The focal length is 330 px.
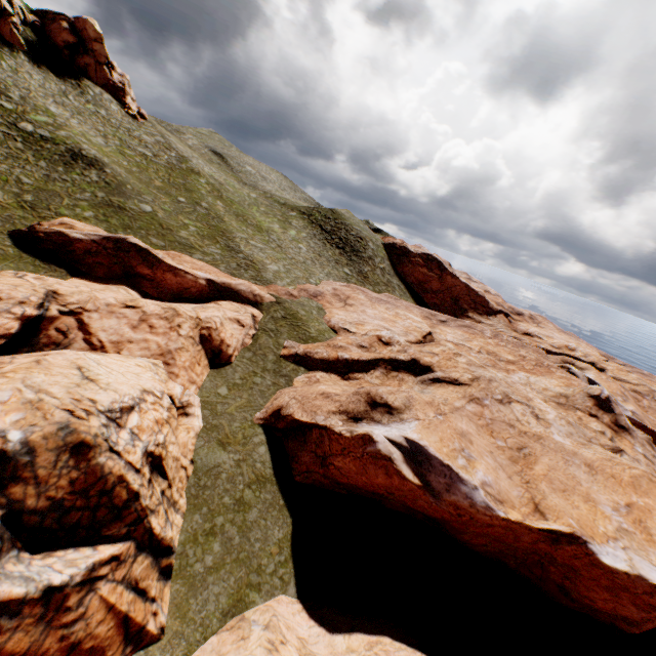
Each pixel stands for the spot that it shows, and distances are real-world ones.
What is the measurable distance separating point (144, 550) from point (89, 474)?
12.0 ft

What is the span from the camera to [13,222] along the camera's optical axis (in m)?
24.0

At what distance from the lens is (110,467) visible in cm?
1154

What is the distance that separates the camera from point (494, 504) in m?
16.8

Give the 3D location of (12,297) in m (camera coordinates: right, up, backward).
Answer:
(-15.69, 1.51, -16.33)

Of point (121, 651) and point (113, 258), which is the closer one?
point (121, 651)

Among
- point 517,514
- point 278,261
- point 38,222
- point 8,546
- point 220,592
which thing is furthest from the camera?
point 278,261

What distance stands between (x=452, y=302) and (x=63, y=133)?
57477 millimetres

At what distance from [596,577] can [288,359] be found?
72.8ft

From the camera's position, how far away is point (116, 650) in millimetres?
10711

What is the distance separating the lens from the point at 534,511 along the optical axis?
17.4m

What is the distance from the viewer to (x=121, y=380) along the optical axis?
14.2m

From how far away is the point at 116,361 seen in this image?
16.0 meters

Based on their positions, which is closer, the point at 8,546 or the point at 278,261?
the point at 8,546

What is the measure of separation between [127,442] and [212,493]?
246 inches

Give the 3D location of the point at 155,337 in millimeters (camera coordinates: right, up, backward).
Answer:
(-10572, -596, -20078)

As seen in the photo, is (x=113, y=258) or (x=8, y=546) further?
(x=113, y=258)

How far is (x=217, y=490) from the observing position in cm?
1700

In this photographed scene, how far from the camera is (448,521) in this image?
707 inches

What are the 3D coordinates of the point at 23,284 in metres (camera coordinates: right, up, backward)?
(-16.79, 2.40, -18.06)

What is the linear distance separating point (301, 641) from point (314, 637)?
0.65m

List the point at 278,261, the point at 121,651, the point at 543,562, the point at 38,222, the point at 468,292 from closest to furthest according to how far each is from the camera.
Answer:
the point at 121,651 → the point at 543,562 → the point at 38,222 → the point at 278,261 → the point at 468,292

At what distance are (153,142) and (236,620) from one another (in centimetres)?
5411
